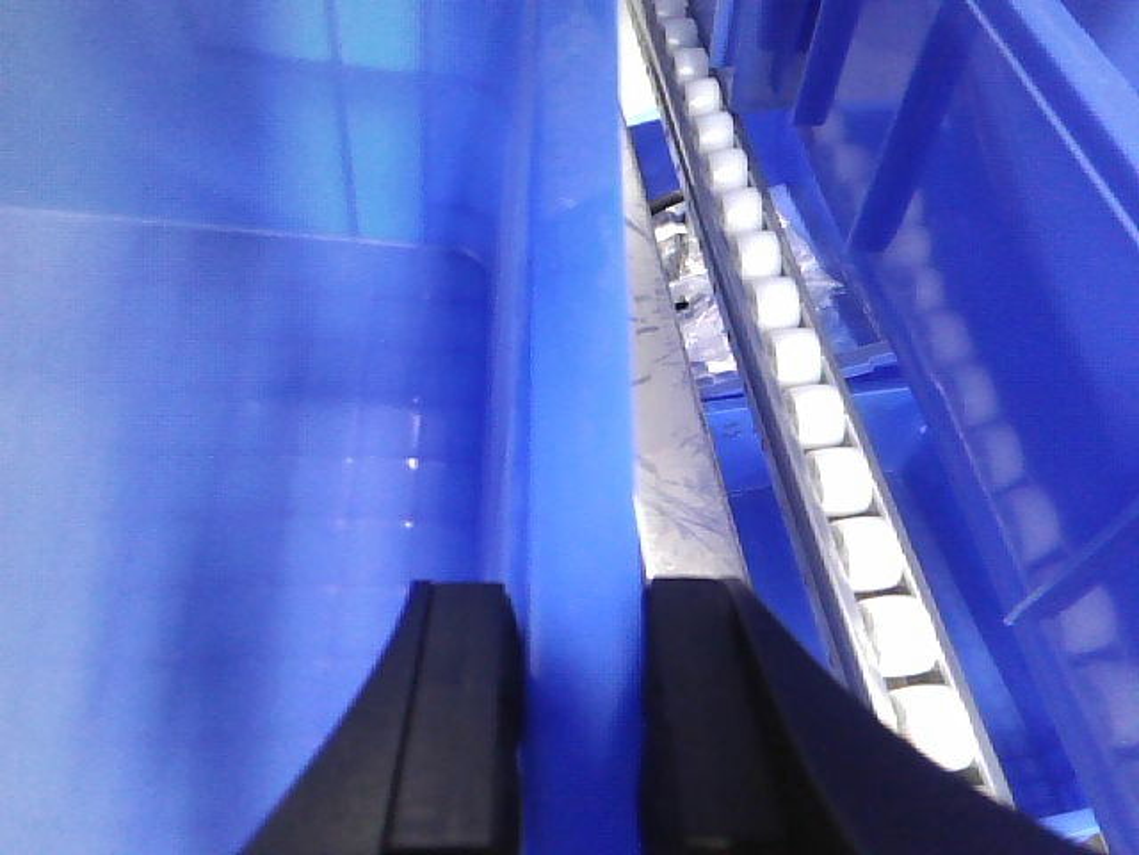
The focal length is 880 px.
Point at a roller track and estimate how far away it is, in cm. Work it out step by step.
Location: (799, 392)
Endpoints: (759, 426), (848, 390)
Size in the image = sqrt((848 - 759)**2 + (426 - 390)**2) = 96 px
Real size ~ 4.5 cm
Distance from the camera = focal length * real size / size in the image = 880 * 4.5 / 96 = 41.2 cm
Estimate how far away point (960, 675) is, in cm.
33.7
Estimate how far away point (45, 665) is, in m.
0.253
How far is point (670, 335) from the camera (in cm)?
41.1
